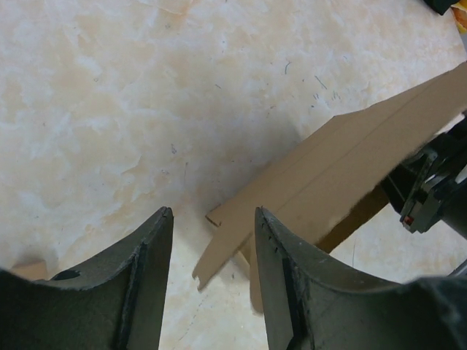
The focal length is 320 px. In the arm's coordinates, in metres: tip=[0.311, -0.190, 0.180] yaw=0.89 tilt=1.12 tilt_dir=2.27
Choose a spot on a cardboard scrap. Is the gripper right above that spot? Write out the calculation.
Cardboard scrap: pixel (318, 189)
Spot straight below the gripper: (149, 229)
Error right in the picture ≈ 0.085 m
Error up in the picture ≈ 0.022 m
Picture right, in the arm's axes = (cos(yaw), sin(yaw)) = (cos(0.89), sin(0.89)) = (0.629, 0.777)
Picture up, in the arm's axes = (-sin(yaw), cos(yaw)) = (-0.777, 0.629)
Move = error right × picture right + error up × picture up = 0.085 × (0.629, 0.777) + 0.022 × (-0.777, 0.629) = (0.036, 0.080) m
Goal = tip + move = (0.311, -0.190) + (0.036, 0.080) = (0.347, -0.110) m
Distance to move = √(0.036² + 0.080²) = 0.088 m
Lined up (within 0.02 m)? 0.088 ≥ 0.02, so no
